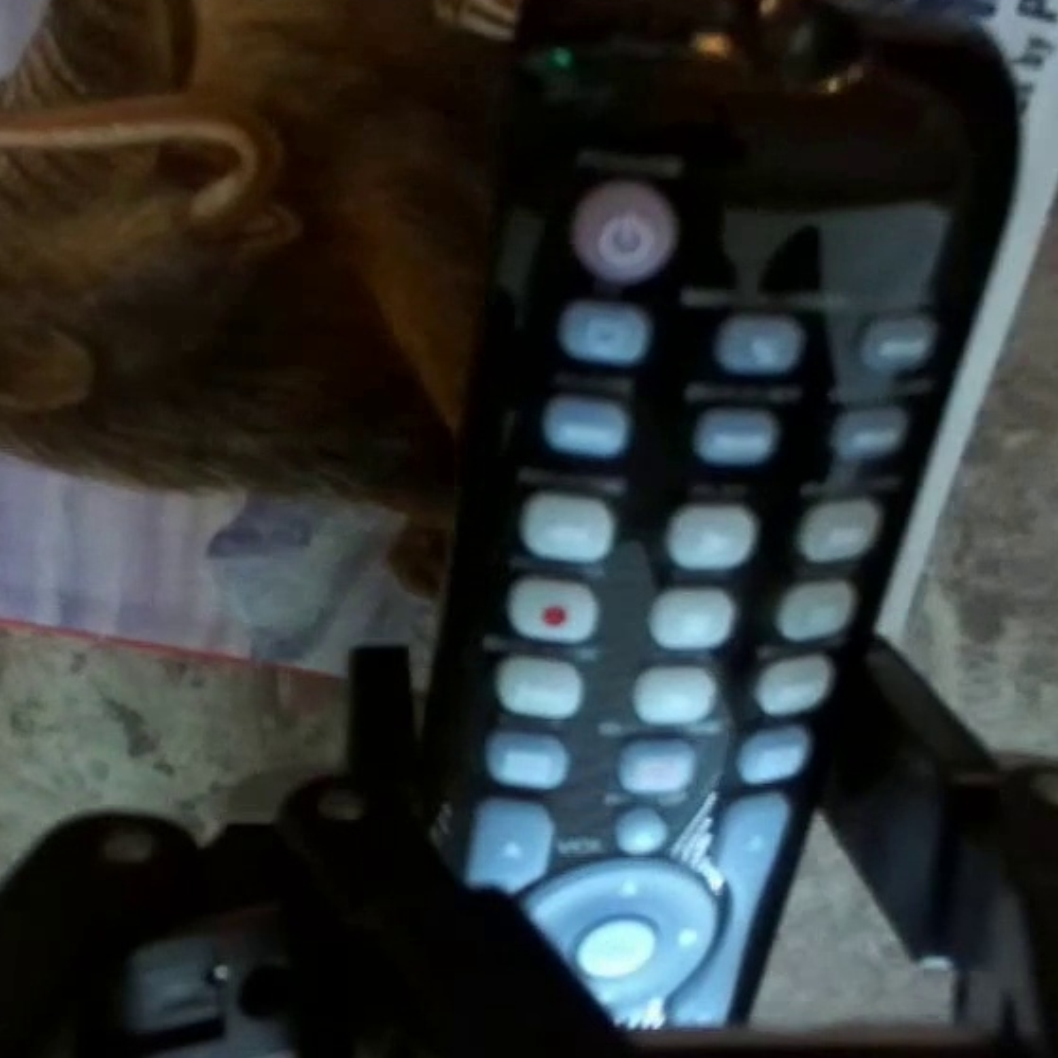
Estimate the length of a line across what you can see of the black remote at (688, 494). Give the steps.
True size ≈ 4.7 cm
Edges: (467, 465), (908, 523)
Apparent size = √((908 − 467)² + (523 − 465)²) = 445 px
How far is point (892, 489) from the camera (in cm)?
14.2
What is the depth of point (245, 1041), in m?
0.12
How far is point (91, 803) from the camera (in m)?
0.21
